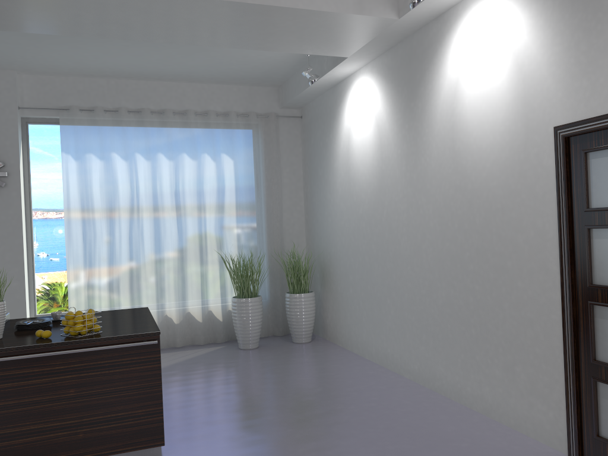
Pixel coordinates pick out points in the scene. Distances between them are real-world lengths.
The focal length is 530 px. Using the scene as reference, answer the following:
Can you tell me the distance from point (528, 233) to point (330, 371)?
8.83ft

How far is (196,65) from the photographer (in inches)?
249

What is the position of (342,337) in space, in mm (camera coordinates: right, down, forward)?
(473, 1354, 6508)

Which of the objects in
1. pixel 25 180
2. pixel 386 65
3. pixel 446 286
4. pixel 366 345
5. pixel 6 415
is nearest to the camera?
pixel 6 415

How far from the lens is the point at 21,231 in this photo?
6.20 m

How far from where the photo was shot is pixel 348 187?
6148 millimetres

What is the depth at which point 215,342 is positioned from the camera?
277 inches

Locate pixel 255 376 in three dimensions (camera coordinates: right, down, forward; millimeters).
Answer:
(-494, 1519, 5377)

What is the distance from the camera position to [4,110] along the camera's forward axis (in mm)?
6160

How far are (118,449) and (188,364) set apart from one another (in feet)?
8.56

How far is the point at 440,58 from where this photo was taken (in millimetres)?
4375

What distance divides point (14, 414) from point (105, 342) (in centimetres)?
65

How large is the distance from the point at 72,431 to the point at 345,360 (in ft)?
10.5

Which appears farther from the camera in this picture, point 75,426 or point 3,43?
point 3,43

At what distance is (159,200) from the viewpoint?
685 centimetres

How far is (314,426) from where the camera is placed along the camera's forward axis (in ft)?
13.0

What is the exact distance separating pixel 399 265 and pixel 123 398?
9.25 feet

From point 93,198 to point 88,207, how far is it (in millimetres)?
128

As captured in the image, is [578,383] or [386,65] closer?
[578,383]

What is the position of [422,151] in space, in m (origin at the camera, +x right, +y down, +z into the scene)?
(1.05, -0.68, 4.68)

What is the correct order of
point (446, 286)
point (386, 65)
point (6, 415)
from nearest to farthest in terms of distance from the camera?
point (6, 415)
point (446, 286)
point (386, 65)

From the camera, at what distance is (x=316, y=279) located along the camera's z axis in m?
7.26
